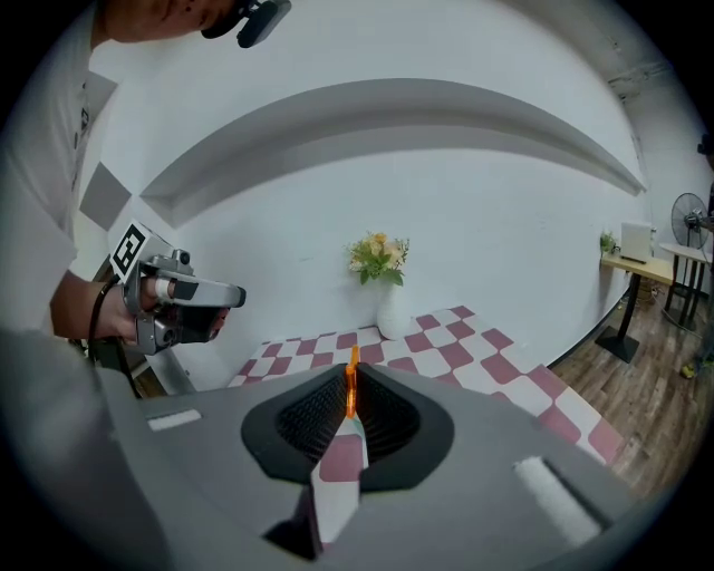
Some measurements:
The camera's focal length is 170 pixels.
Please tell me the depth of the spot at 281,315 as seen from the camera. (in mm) approx. 599 mm
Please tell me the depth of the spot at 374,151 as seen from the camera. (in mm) approx. 459 mm
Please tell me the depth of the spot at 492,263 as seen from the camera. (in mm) approx. 547 mm
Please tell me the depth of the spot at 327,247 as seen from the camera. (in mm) approx. 537 mm
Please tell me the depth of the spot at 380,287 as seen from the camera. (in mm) approx. 469 mm
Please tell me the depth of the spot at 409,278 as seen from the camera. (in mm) approx. 562 mm
